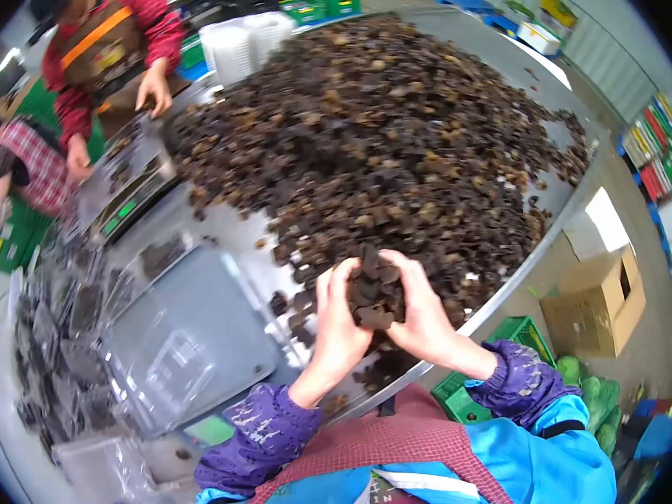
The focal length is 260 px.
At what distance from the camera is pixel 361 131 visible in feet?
1.53

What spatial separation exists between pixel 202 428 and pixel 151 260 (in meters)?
0.38

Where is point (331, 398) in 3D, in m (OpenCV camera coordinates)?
(-0.006, 0.273, 0.430)

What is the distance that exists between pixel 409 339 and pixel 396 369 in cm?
21.1

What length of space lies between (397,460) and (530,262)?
484 mm

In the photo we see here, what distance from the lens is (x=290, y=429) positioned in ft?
0.74

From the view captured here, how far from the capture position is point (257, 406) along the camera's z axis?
0.24 meters

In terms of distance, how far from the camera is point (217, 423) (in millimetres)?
346

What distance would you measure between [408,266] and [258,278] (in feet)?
1.08

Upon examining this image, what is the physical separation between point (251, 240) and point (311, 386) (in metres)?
0.37

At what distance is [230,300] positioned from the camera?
1.293 ft

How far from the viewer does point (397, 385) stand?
410 millimetres

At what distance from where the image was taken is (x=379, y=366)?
447 mm

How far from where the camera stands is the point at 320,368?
0.857ft

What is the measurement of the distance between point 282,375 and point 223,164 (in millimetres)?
476

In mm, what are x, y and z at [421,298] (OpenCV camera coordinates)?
(95, 51, 273)

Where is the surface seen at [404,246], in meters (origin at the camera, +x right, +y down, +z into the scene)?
(0.122, -0.011, 0.449)

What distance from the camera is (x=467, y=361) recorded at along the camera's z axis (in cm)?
25.0
